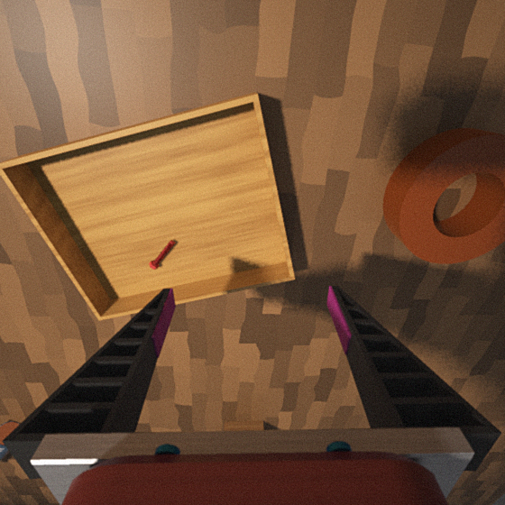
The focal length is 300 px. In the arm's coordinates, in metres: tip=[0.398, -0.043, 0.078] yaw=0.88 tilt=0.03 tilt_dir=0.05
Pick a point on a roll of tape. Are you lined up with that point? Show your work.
Roll of tape: at (432, 179)
Spot straight below the gripper: (248, 244)
Gap right in the image ~ 0.081 m
Gap up in the image ~ 0.038 m
Image right, in the arm's axes = (cos(yaw), sin(yaw)) = (cos(0.88), sin(0.88)) = (0.637, 0.771)
Image up, in the arm's axes = (-sin(yaw), cos(yaw)) = (-0.771, 0.637)
Move = gap right * image right + gap up * image up = 0.081 * (0.637, 0.771) + 0.038 * (-0.771, 0.637) = (0.022, 0.087) m
Target = tip + move = (0.398, -0.043) + (0.022, 0.087) = (0.420, 0.044) m
Distance to move = sqrt(0.022**2 + 0.087**2) = 0.090 m
Lined up (within 0.02 m)? 0.090 >= 0.02, so no
